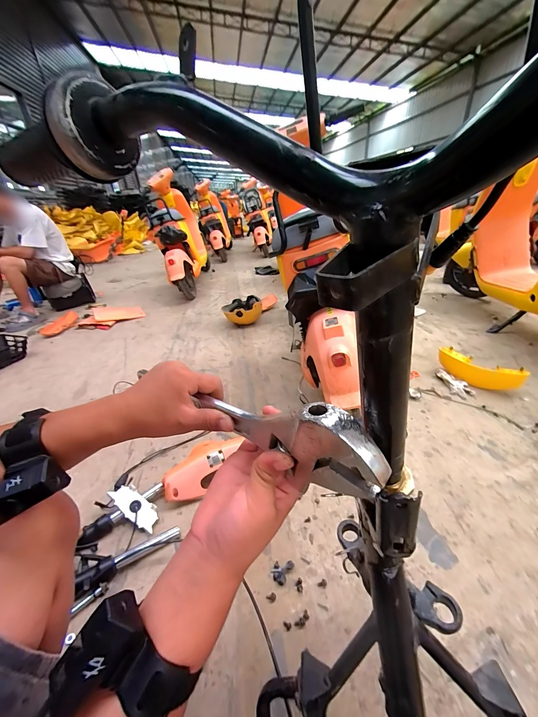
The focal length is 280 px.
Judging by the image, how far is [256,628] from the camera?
0.572 meters

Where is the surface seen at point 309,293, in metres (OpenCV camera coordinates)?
(0.133, -0.210, 0.923)

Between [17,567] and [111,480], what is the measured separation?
67.1 cm

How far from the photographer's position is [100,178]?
207 mm

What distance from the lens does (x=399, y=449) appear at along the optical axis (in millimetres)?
203

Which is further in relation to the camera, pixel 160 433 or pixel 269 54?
pixel 160 433

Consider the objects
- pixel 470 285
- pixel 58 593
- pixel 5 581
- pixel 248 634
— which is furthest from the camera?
pixel 470 285

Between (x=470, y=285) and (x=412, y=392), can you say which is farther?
(x=470, y=285)

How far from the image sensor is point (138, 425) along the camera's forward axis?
0.985ft

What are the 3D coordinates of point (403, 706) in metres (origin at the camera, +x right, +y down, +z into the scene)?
(0.145, 0.375, 0.306)

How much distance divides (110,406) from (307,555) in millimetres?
619

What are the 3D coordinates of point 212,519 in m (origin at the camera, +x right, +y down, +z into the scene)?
(-0.049, 0.140, 0.246)

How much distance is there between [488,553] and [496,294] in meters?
1.585

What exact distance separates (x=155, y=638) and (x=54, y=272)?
2555 mm

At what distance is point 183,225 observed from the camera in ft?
7.333

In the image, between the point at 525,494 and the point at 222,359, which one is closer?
the point at 525,494

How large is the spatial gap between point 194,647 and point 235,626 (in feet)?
1.650

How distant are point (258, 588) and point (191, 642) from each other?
502 mm

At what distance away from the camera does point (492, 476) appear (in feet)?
2.762

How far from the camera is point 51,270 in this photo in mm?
2078

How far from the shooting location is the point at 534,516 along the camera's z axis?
0.733 metres

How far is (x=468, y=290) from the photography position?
2295 mm

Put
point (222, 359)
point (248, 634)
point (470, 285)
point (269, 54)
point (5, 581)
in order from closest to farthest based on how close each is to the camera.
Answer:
1. point (269, 54)
2. point (5, 581)
3. point (248, 634)
4. point (222, 359)
5. point (470, 285)
